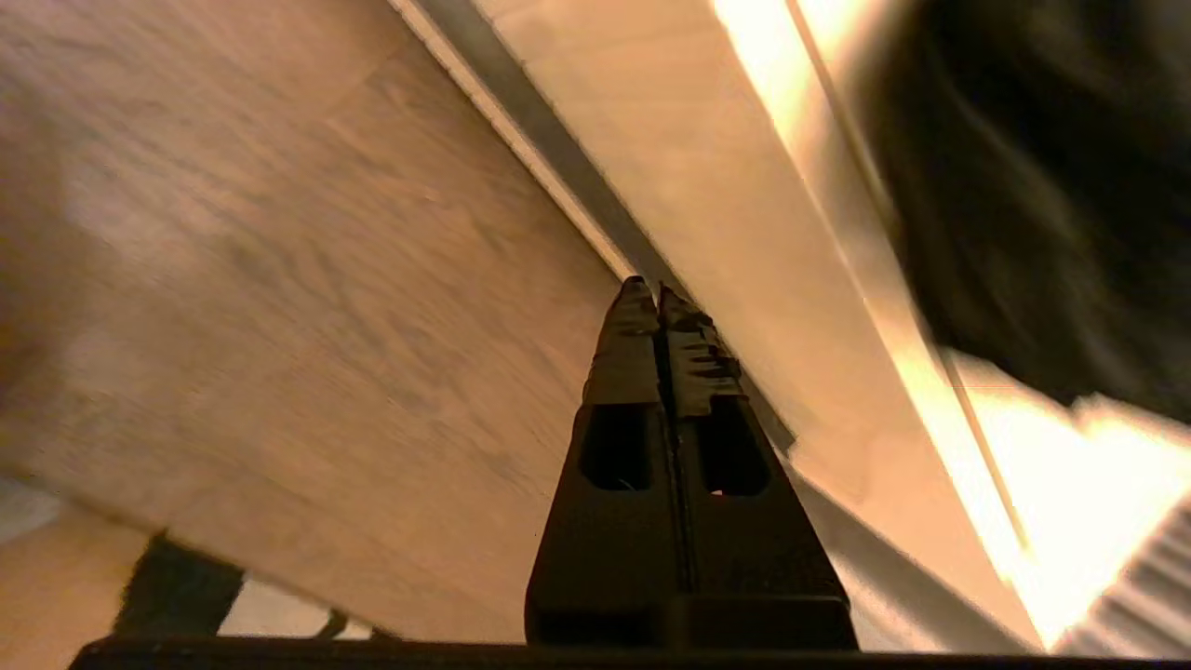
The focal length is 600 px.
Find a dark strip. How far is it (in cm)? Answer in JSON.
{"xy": [183, 587], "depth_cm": 52.7}
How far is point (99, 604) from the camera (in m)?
0.498
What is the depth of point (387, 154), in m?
0.499
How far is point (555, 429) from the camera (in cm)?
66.4
